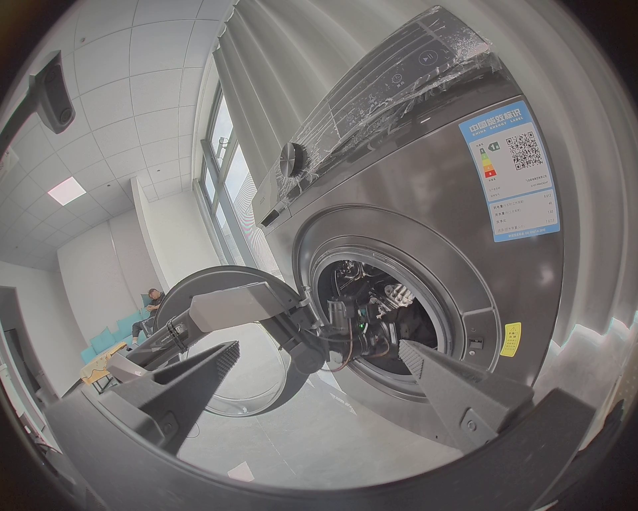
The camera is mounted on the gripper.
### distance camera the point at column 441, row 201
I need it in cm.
Approx. 14.2 cm.

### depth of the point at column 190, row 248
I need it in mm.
Approx. 3063 mm.

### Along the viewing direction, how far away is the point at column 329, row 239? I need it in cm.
Approx. 30.9 cm.

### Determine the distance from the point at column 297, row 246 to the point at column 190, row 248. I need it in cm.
Approx. 373.5 cm.

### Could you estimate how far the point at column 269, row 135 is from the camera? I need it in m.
Approx. 0.868 m.

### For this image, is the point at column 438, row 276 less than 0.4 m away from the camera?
Yes.

